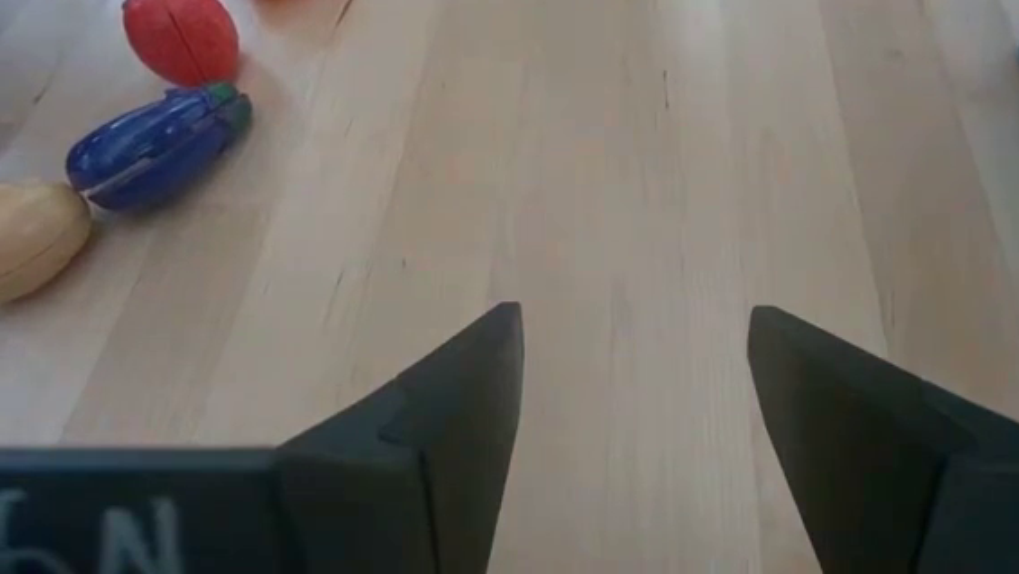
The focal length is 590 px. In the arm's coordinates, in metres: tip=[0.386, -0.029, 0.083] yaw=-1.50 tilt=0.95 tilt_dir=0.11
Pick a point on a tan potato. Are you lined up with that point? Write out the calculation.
Tan potato: pixel (44, 212)
Spot straight below the gripper: (619, 466)
Gap right in the picture ≈ -0.211 m
Gap up in the picture ≈ 0.083 m
Picture right, in the arm's axes = (cos(yaw), sin(yaw)) = (cos(-1.50), sin(-1.50)) = (0.071, -0.997)
Picture up, in the arm's axes = (-sin(yaw), cos(yaw)) = (0.997, 0.071)
Move = gap right * picture right + gap up * picture up = -0.211 * (0.071, -0.997) + 0.083 * (0.997, 0.071) = (0.068, 0.216) m
New position = tip + move = (0.386, -0.029) + (0.068, 0.216) = (0.454, 0.187) m
Distance to move = sqrt(0.068^2 + 0.216^2) = 0.226 m
Lined up (within 0.02 m)? 0.226 >= 0.02, so no
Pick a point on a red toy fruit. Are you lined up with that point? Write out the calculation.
Red toy fruit: pixel (175, 17)
Spot straight below the gripper: (619, 466)
Gap right in the picture ≈ -0.187 m
Gap up in the picture ≈ 0.177 m
Picture right, in the arm's axes = (cos(yaw), sin(yaw)) = (cos(-1.50), sin(-1.50)) = (0.071, -0.997)
Picture up, in the arm's axes = (-sin(yaw), cos(yaw)) = (0.997, 0.071)
Move = gap right * picture right + gap up * picture up = -0.187 * (0.071, -0.997) + 0.177 * (0.997, 0.071) = (0.163, 0.199) m
New position = tip + move = (0.386, -0.029) + (0.163, 0.199) = (0.549, 0.170) m
Distance to move = sqrt(0.163^2 + 0.199^2) = 0.257 m
Lined up (within 0.02 m)? 0.257 >= 0.02, so no
